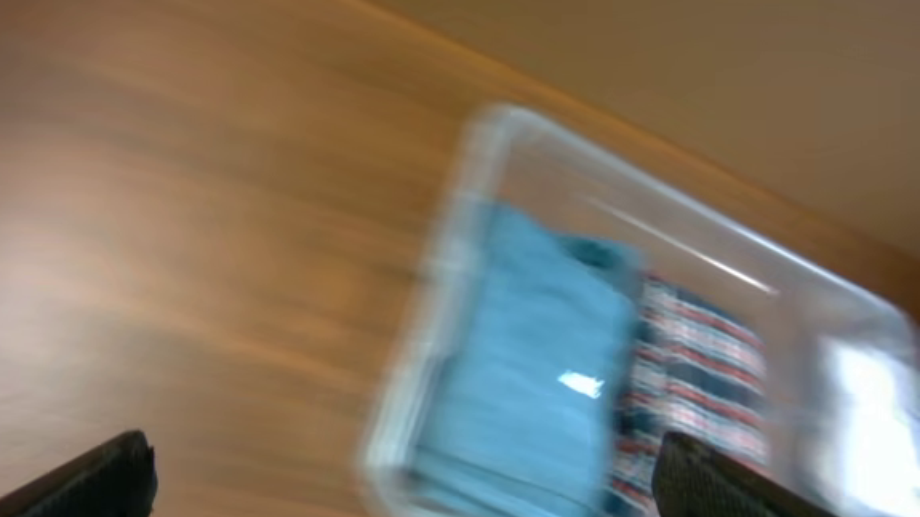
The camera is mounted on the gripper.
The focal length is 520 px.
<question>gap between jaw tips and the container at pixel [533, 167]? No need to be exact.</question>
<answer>The fingertips are 327 mm from the container.</answer>
